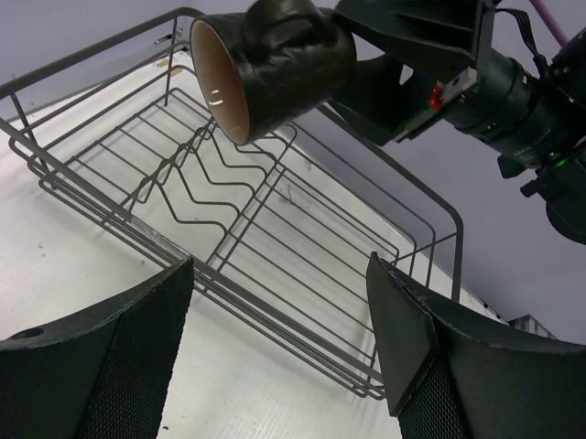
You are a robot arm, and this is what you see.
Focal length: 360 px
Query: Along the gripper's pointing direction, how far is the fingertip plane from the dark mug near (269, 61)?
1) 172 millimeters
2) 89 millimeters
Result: 2
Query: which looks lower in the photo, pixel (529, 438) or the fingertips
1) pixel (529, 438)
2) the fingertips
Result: 1
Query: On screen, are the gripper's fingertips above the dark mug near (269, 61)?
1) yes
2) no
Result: 2
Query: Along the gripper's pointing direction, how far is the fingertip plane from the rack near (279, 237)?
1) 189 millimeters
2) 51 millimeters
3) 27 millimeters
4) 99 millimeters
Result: 1
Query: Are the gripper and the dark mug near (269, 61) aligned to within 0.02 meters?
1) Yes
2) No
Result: 2
